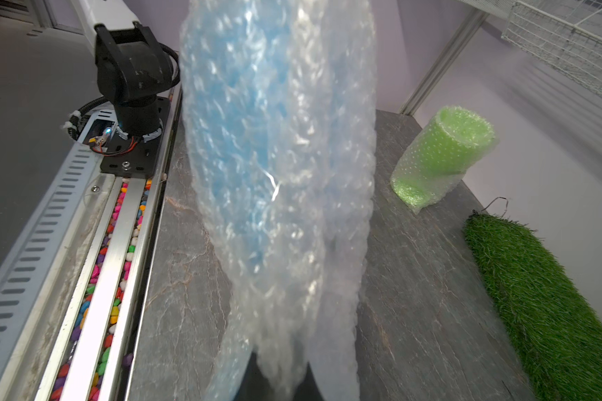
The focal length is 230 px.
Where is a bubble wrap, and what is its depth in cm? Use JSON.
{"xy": [456, 139], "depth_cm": 34.6}
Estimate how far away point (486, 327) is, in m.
0.362
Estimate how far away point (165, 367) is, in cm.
23.3
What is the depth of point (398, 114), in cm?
75.6
